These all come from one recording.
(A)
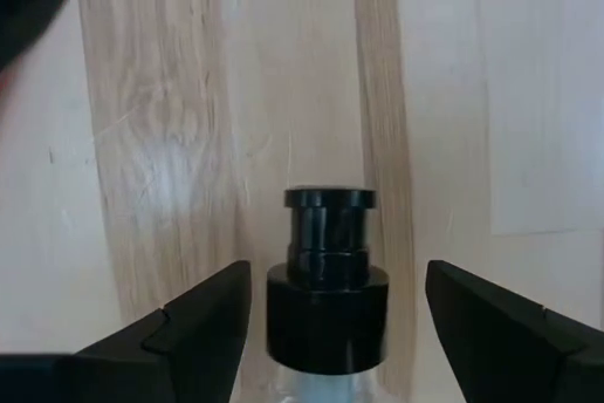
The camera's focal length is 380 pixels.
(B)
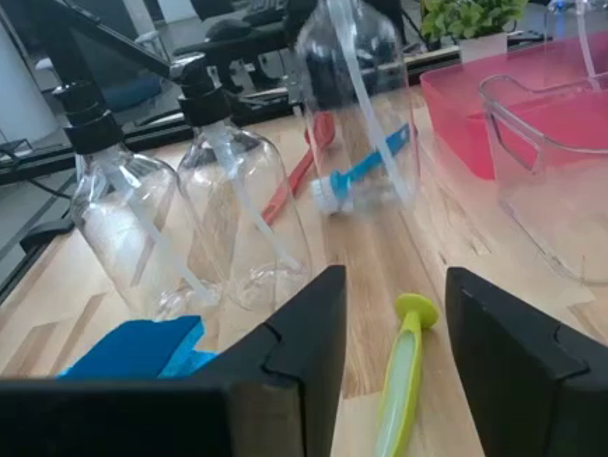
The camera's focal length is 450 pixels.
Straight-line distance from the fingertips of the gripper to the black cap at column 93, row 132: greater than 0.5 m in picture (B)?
no
